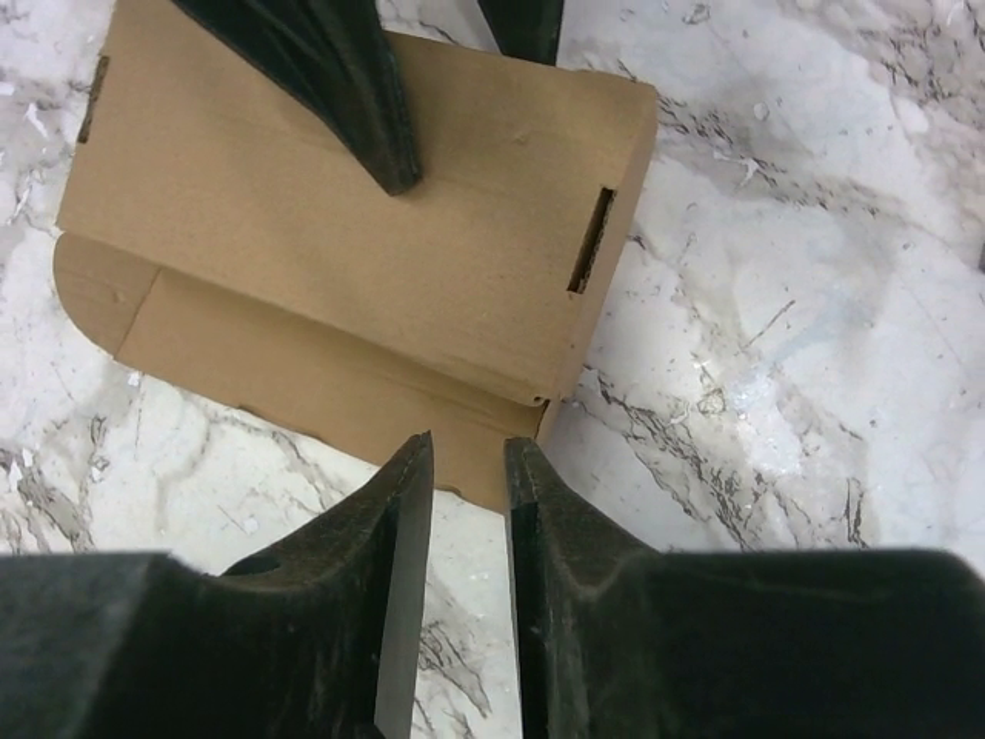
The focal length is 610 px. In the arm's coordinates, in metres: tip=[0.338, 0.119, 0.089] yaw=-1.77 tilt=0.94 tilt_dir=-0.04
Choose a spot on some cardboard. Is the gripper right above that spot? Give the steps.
Cardboard: at (234, 257)
Going straight down, the gripper lands at: (517, 429)
Offset right in the image: about -0.080 m
Offset up in the image: about 0.056 m
Image right, in the arm's axes = (cos(yaw), sin(yaw)) = (cos(-1.77), sin(-1.77)) = (-0.198, -0.980)
Image up, in the arm's axes = (-sin(yaw), cos(yaw)) = (0.980, -0.198)
Move = offset right * image right + offset up * image up = -0.080 * (-0.198, -0.980) + 0.056 * (0.980, -0.198) = (0.071, 0.067) m
Goal = tip + move = (0.338, 0.119) + (0.071, 0.067) = (0.409, 0.186) m
Length of the move = sqrt(0.071^2 + 0.067^2) = 0.098 m
Lined up (within 0.02 m)? 0.098 >= 0.02, so no
